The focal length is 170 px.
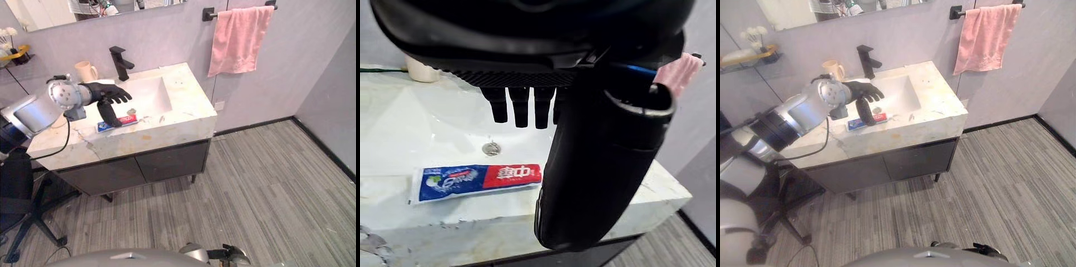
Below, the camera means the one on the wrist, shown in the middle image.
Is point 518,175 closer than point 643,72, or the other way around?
point 643,72

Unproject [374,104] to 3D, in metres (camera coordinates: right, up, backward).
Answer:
(-0.355, 0.074, -0.349)

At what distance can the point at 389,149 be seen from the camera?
10.73 inches

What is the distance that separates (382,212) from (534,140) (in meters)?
0.423

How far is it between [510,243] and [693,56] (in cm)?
89.3

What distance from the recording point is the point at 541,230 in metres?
0.073

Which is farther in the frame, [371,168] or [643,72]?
[371,168]

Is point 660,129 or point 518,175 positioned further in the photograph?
point 518,175

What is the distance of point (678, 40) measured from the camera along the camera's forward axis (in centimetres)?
4.8

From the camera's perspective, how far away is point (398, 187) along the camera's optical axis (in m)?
0.224

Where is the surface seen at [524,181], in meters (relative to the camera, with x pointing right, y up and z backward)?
(-0.032, -0.060, -0.248)

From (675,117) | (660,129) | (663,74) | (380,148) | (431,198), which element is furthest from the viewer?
(675,117)

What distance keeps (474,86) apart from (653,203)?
0.542m

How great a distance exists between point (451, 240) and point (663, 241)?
146.3 cm

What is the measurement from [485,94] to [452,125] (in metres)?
0.460

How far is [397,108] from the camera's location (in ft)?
1.205

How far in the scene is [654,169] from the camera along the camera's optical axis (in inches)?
14.86

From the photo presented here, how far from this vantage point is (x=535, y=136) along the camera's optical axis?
58.9cm

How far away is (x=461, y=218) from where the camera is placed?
20.9 cm

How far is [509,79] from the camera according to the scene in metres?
0.073

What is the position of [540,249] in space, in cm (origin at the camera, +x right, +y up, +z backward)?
(-1.2, -20.5, -31.8)

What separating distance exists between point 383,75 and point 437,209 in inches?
18.11

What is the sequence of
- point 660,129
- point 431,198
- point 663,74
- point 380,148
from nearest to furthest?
point 660,129, point 431,198, point 380,148, point 663,74
